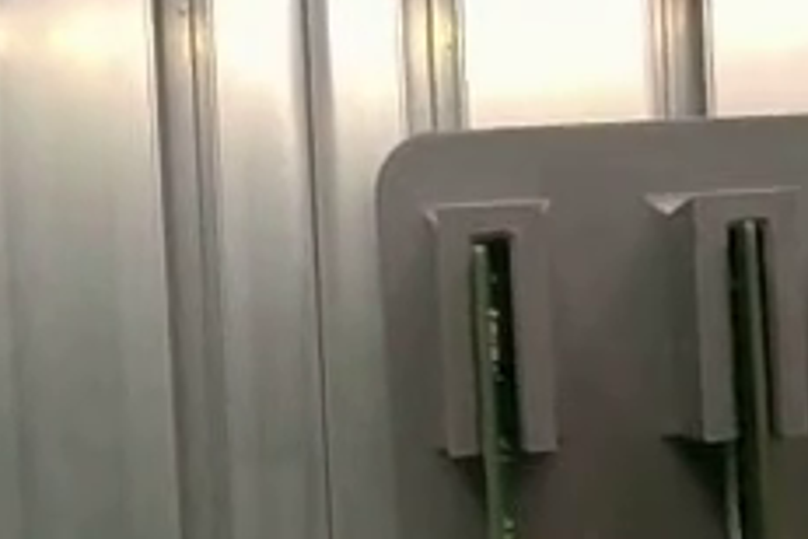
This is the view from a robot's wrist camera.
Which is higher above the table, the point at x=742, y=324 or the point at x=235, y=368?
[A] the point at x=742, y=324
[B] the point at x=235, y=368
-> A
